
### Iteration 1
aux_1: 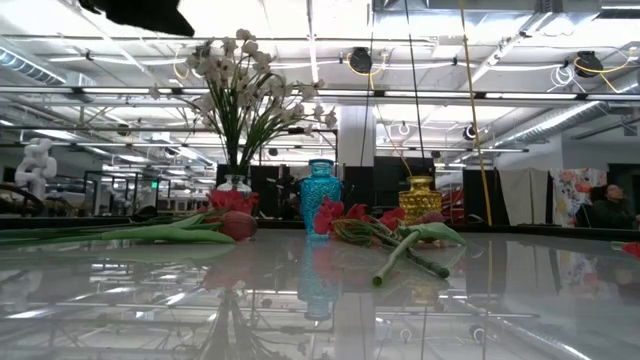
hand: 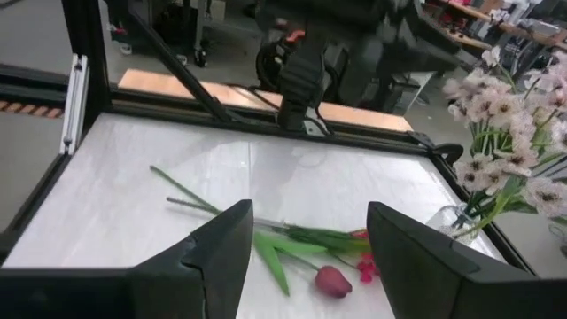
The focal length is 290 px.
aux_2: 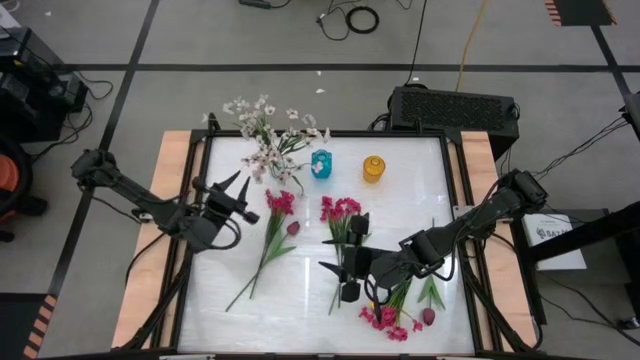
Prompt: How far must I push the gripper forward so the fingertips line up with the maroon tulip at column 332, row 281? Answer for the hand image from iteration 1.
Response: about 17.7 centimeters


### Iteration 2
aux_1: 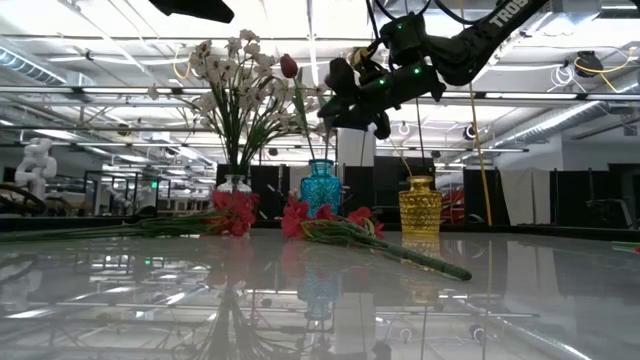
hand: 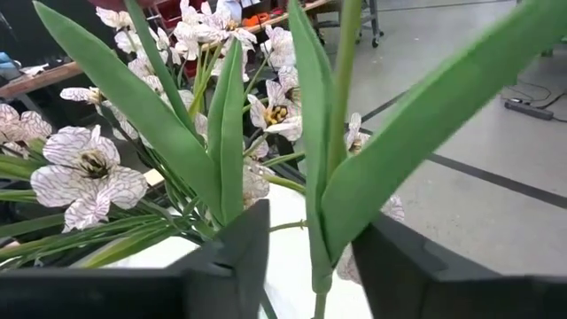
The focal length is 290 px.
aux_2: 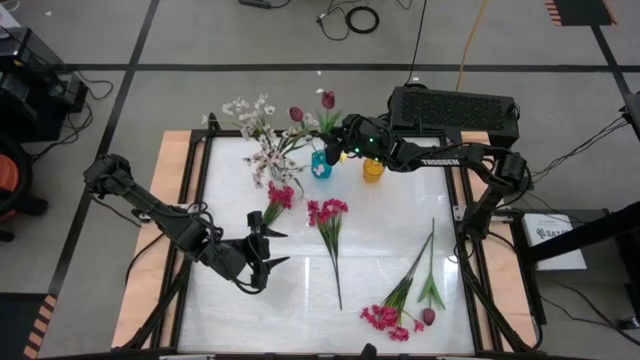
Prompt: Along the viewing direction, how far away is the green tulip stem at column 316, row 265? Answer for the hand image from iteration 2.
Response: about 10.5 centimeters

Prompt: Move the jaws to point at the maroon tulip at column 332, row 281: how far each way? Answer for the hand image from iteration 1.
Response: right 4.7 centimeters / down 20.2 centimeters

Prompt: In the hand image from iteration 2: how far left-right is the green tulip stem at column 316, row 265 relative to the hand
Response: right 0.1 centimeters

